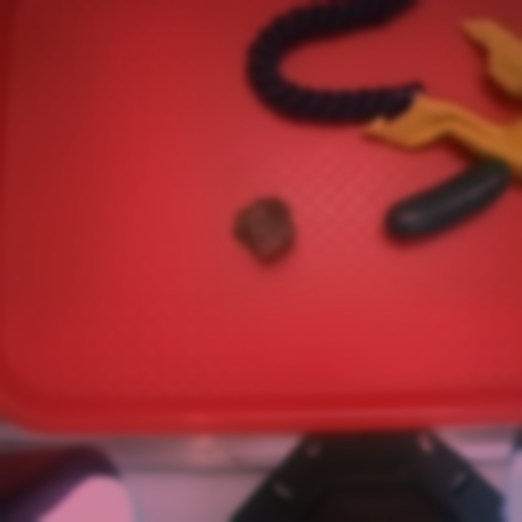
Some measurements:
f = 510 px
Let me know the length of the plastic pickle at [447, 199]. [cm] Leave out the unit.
7.4
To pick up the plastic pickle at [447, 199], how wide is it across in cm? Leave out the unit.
2.2
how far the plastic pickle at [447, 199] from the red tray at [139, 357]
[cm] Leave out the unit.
19.1
